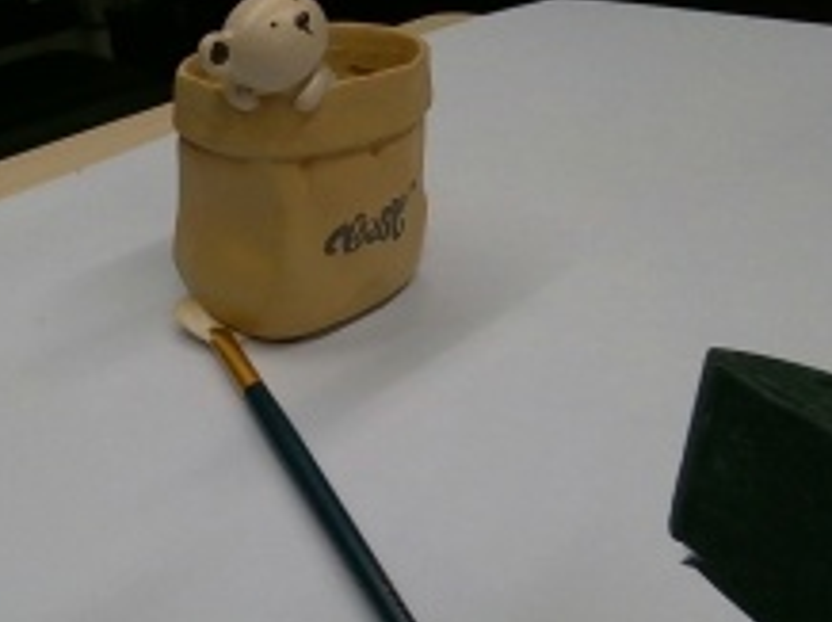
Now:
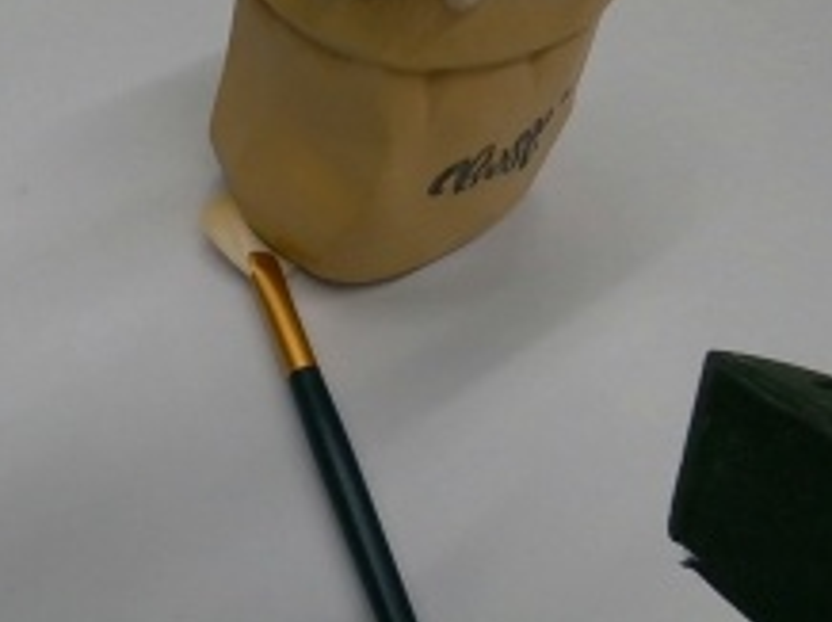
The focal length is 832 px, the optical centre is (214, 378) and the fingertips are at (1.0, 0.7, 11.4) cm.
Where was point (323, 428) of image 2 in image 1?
[278, 425]
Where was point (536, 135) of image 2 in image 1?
[398, 213]
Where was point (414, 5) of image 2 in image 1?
[278, 113]
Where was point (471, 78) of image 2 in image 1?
[331, 162]
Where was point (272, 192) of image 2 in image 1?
[218, 278]
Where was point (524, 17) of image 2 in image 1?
[355, 117]
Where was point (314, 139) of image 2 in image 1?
[238, 224]
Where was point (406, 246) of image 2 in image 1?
[322, 300]
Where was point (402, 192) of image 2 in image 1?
[304, 252]
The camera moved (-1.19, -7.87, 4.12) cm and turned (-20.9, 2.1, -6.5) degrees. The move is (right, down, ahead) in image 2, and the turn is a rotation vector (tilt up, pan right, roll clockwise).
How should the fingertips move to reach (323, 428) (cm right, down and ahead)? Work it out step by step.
Same point in image 1: (278, 425)
Lens distortion: small
Without the rotation = (278, 425) rotated by (20.9, -2.1, 6.5) degrees = (261, 120)
Parallax in y = 120 - 428 = -308 px
Pixels from centre = 120 - 378 = -258 px
Depth = (focal length * move down - pixels from centre * move ahead) / parallax = (832 * (-7.87) - (-258) * 4.12) / (-308) = (-6547.84 - (-1062.96)) / (-308) = -5484.88 / (-308) = 17.8 cm
Right of the camera = (x - centre x) * depth / focal length = (323 - 214) * 17.8 / 832 = 2.3 cm
Down from the camera = (y - centre y) * depth / focal length = (428 - 378) * 17.8 / 832 = 1.1 cm
From the fingertips = (right, down, depth) - fingertips = (2.3, 1.1, 17.8) - (1.0, 0.7, 11.4) = (1.3, 0.4, 6.4) cm
Between the fingers? no
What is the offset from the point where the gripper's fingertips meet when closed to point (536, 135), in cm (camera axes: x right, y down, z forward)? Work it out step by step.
Same point in image 1: (398, 213)
Lens distortion: small
Without the rotation = (398, 213) rotated by (20.9, -2.1, 6.5) degrees = (430, -115)
Parallax in y = -115 - 135 = -250 px
Pixels from centre = -115 - 378 = -493 px
Depth = (focal length * move down - pixels from centre * move ahead) / parallax = (832 * (-7.87) - (-493) * 4.12) / (-250) = (-6547.84 - (-2031.16)) / (-250) = -4516.68 / (-250) = 18.1 cm
Right of the camera = (x - centre x) * depth / focal length = (536 - 214) * 18.1 / 832 = 7.0 cm
Down from the camera = (y - centre y) * depth / focal length = (135 - 378) * 18.1 / 832 = -5.3 cm
From the fingertips = (right, down, depth) - fingertips = (7.0, -5.3, 18.1) - (1.0, 0.7, 11.4) = (6.0, -6.0, 6.7) cm
Between the fingers? no
